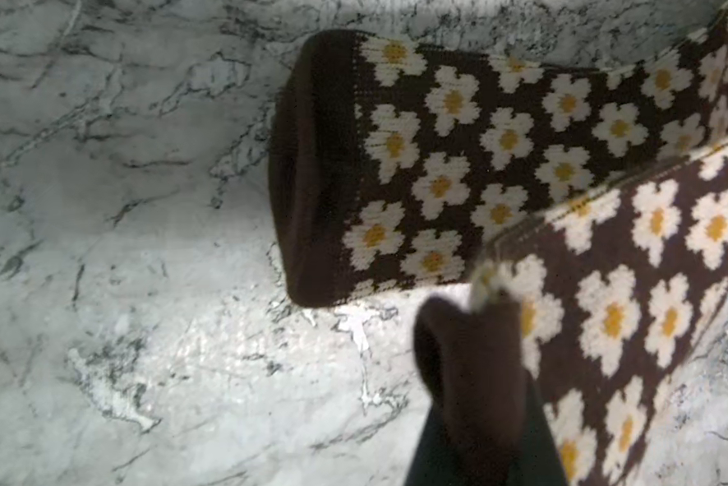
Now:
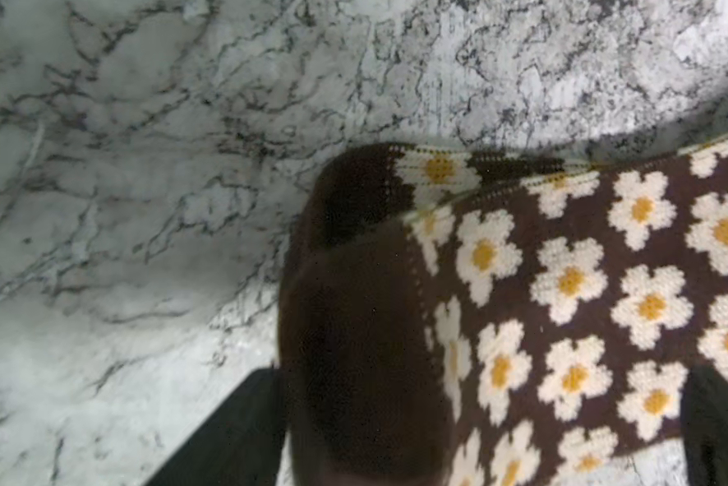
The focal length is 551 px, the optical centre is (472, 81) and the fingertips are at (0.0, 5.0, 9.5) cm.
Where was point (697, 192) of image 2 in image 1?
[605, 100]
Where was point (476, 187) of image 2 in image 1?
[424, 68]
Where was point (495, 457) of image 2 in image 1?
[418, 236]
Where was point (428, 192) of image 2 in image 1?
[386, 69]
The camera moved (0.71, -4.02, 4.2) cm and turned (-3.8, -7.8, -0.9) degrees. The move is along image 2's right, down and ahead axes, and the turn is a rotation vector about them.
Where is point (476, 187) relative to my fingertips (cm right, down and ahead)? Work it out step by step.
In image 1: (424, 68)
Lens distortion: small
With the camera's turn undone = (424, 68) rotated by (3.8, 7.8, 0.9) degrees = (500, 31)
Parallax in y = 31 - 187 = -156 px
Pixels from centre = 31 - 81 = -50 px
Depth = (focal length × move down - pixels from centre × move ahead) / parallax = (551 × (-4.02) - (-50) × 4.2) / (-156) = (-2215.02 - (-210)) / (-156) = -2005.02 / (-156) = 12.9 cm
Right of the camera ≈ 0.1 cm
Down from the camera ≈ 2.3 cm
Offset = (right, down, depth) - fingertips = (0.1, 2.3, 12.9) - (0.0, 5.0, 9.5) = (0.1, -2.7, 3.4) cm
Between the fingers? no
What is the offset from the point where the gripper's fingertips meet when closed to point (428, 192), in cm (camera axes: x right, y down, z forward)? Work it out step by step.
In image 1: (386, 69)
Lens distortion: small
With the camera's turn undone = (386, 69) rotated by (3.8, 7.8, 0.9) degrees = (462, 32)
Parallax in y = 32 - 192 = -160 px
Pixels from centre = 32 - 81 = -49 px
Depth = (focal length × move down - pixels from centre × move ahead) / parallax = (551 × (-4.02) - (-49) × 4.2) / (-160) = (-2215.02 - (-205.8)) / (-160) = -2009.22 / (-160) = 12.6 cm
Right of the camera = (x - centre x) × depth / focal length = (428 - 472) × 12.6 / 551 = -1.0 cm
Down from the camera = (y - centre y) × depth / focal length = (192 - 81) × 12.6 / 551 = 2.5 cm
Offset = (right, down, depth) - fingertips = (-1.0, 2.5, 12.6) - (0.0, 5.0, 9.5) = (-1.0, -2.5, 3.1) cm
Between the fingers? no
